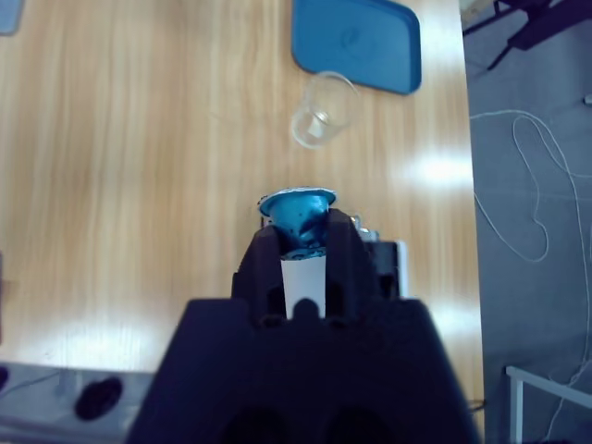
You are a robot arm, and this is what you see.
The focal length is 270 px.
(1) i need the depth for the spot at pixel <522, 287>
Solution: 63.4 inches
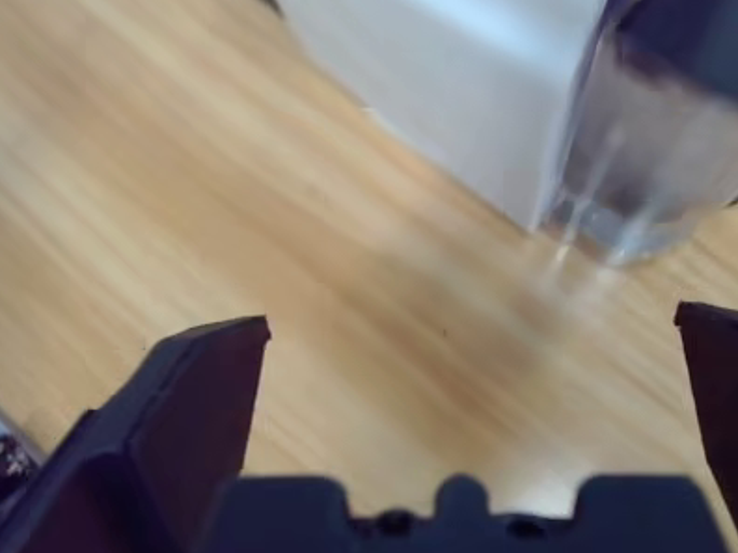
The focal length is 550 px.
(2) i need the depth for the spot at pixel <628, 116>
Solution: 6.7 inches
